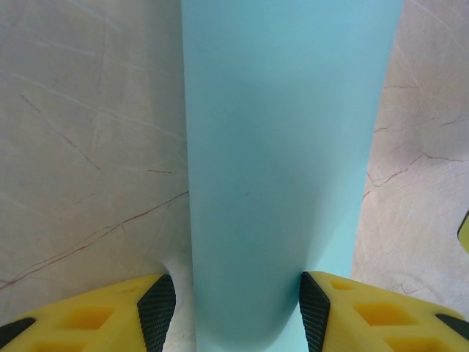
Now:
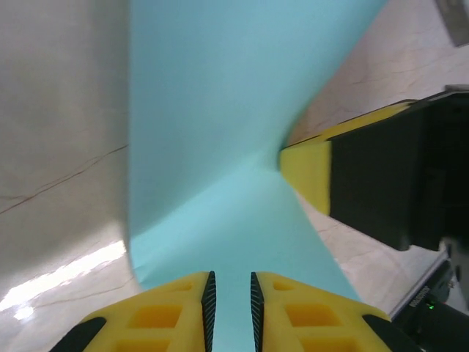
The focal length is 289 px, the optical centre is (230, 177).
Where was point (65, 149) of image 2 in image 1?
[66, 219]
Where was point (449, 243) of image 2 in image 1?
out of view
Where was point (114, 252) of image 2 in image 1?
hidden
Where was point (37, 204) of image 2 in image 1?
[25, 288]
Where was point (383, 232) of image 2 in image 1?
moved
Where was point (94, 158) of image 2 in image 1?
[104, 229]
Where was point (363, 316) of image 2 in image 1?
on the gripper
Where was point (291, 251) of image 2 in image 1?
hidden
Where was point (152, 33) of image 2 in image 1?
[198, 63]
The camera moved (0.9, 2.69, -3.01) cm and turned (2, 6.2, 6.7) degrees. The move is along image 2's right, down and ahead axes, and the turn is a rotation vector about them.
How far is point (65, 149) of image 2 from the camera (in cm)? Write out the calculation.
Match in image 1: (66, 219)
Lens distortion: small
Corrected for the turn = (66, 219) rotated by (-2, -6.2, -6.7) degrees = (28, 255)
Shift in y = 255 − 149 = 106 px
Pixels from centre = 255 − 177 = 78 px
Depth = (focal length × move down − pixels from centre × move ahead) ÷ shift = (289 × 2.69 − 78 × (-3.01)) ÷ 106 = (777.41 − (-234.78)) ÷ 106 = 1012.19 ÷ 106 = 9.5 cm
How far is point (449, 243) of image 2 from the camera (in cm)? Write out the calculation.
Match in image 1: out of view, so can't triangulate
Depth by eye ≈ 11.5 cm
